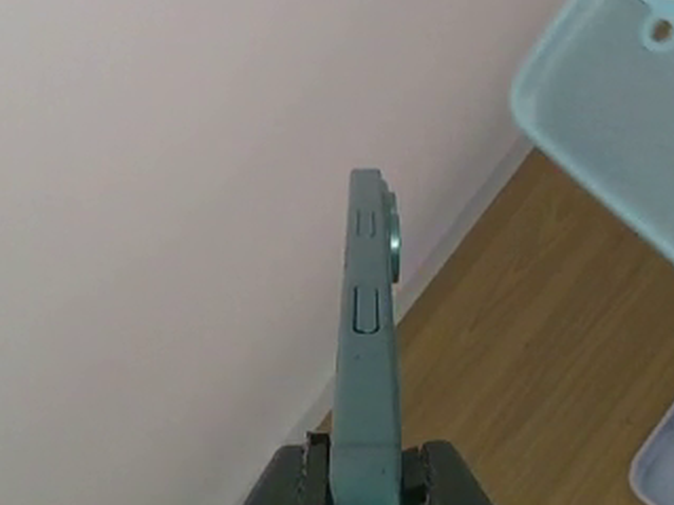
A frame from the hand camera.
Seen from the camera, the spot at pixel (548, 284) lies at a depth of 524 millimetres.
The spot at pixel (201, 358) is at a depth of 571 millimetres.
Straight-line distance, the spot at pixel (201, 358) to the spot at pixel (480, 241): 208 millimetres.
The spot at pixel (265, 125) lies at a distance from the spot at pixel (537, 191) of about 193 millimetres.
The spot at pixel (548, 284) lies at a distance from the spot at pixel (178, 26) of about 275 millimetres.
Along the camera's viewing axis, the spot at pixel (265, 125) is 520 millimetres out.
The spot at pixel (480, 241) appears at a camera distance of 580 millimetres.
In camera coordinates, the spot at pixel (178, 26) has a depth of 467 millimetres.
